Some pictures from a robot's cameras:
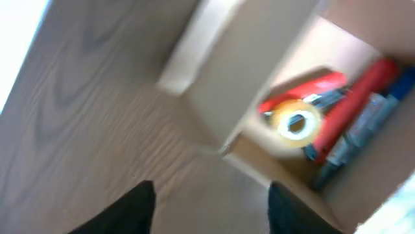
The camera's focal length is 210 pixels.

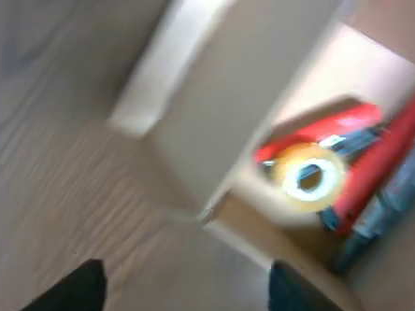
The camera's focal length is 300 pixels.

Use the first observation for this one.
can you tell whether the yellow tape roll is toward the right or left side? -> Right
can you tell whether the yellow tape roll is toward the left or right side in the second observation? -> Right
